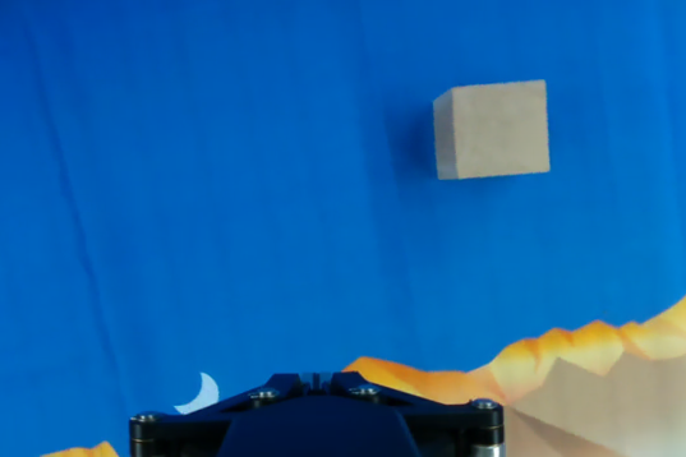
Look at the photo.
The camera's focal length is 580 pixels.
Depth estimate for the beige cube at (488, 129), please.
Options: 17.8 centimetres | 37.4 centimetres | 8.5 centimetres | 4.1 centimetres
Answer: 37.4 centimetres
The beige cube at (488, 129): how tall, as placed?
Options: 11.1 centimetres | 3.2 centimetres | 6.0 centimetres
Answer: 6.0 centimetres
